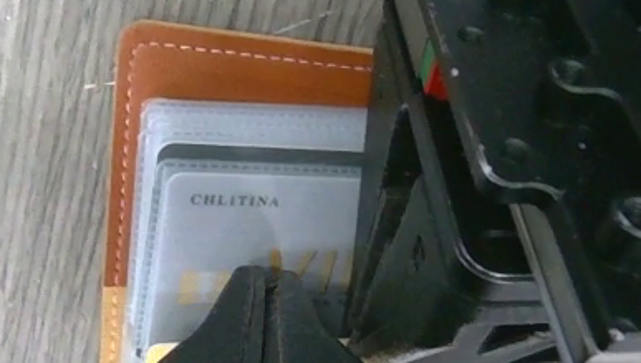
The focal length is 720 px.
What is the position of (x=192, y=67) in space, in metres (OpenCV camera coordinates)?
(-0.025, -0.022, 0.138)

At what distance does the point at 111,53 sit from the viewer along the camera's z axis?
13.8 centimetres

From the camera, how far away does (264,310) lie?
0.12 meters

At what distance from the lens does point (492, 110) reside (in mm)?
87

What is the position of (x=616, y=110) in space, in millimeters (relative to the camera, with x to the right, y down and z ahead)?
(33, -8, 83)

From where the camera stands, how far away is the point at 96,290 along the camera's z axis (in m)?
0.16

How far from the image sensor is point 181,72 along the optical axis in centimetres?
13.7

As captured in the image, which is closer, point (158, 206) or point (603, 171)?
point (603, 171)

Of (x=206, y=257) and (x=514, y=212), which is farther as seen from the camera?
(x=206, y=257)

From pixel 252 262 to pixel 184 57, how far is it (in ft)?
0.14

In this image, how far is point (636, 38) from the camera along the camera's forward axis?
0.09 metres

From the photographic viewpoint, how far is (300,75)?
145 millimetres

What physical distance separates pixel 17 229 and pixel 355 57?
7.8 cm

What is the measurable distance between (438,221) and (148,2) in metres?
0.08

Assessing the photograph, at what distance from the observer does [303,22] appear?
0.15 meters

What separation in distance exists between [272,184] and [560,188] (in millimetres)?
69

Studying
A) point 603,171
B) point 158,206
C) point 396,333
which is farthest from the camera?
point 158,206

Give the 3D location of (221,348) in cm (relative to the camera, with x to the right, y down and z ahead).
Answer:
(-1.4, 2.3, 9.6)

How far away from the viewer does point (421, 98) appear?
104 mm

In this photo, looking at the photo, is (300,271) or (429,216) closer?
(429,216)

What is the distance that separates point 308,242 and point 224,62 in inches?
1.59

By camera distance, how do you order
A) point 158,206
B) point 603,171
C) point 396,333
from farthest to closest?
1. point 158,206
2. point 396,333
3. point 603,171
